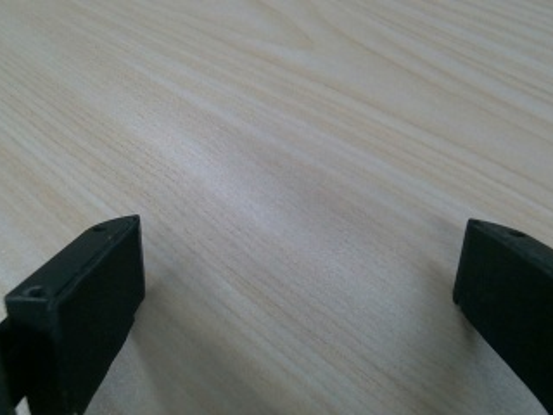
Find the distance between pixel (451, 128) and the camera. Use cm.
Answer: Approximately 13.2 cm.
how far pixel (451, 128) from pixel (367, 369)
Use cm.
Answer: Roughly 8.6 cm.
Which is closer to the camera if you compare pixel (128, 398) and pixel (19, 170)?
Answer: Pixel (128, 398), it seems.
